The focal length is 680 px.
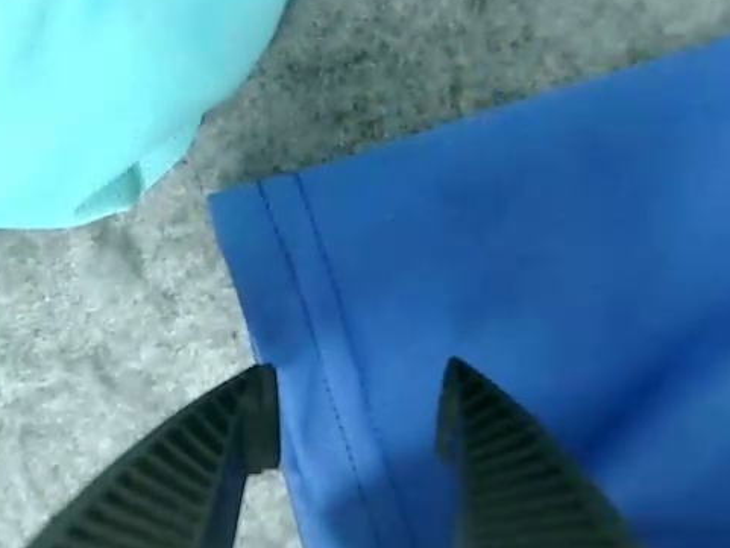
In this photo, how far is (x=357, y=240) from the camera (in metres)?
0.129

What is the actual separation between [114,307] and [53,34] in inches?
2.47

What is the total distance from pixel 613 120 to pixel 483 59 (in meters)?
0.028

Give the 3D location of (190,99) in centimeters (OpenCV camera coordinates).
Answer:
(-3.0, -3.0, 11.5)

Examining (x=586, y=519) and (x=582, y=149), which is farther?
(x=582, y=149)

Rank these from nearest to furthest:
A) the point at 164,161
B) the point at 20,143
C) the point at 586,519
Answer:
the point at 586,519, the point at 20,143, the point at 164,161

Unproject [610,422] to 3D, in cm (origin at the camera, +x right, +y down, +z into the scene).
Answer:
(4.6, 2.8, 13.4)

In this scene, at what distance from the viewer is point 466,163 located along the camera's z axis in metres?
0.127

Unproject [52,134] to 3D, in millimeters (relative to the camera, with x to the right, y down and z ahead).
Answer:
(-53, -24, 113)

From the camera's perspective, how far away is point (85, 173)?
0.394 ft

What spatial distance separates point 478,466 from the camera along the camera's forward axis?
99 millimetres

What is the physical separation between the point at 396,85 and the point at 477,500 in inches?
3.22

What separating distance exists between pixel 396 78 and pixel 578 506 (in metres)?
0.086

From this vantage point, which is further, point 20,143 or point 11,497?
point 11,497

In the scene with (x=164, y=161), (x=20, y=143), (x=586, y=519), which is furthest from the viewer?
(x=164, y=161)

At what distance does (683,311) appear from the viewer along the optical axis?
0.431ft

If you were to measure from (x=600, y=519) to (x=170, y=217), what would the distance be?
0.098 metres

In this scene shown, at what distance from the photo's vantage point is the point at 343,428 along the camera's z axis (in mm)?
132

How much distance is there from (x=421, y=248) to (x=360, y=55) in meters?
0.041

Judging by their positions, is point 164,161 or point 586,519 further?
point 164,161

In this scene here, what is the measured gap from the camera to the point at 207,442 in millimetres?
104

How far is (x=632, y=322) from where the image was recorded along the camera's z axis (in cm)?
13.2

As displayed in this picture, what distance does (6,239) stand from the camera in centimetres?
14.1
